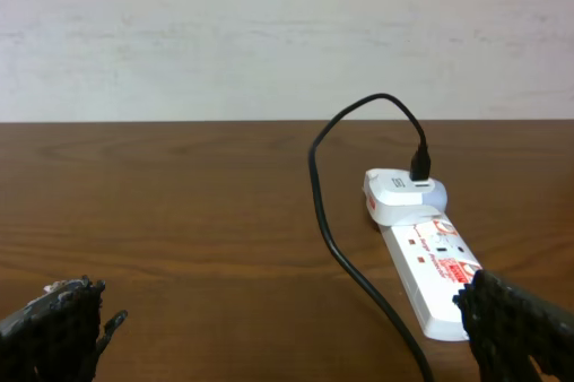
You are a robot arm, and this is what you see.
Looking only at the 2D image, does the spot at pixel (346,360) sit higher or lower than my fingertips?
The spot at pixel (346,360) is lower in the 2D image.
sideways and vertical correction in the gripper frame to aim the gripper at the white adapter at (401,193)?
The gripper should go 4.6 inches right and 3.3 inches down.
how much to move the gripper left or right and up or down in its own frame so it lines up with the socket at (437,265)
To line the gripper up with the socket at (437,265) in its own frame, it should move 5.3 inches right and 4.7 inches down.
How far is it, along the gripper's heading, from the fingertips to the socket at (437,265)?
Something like 6.8 inches.
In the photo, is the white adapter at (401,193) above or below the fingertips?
In the photo, the white adapter at (401,193) is above the fingertips.
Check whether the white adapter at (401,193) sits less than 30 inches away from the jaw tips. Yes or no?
yes
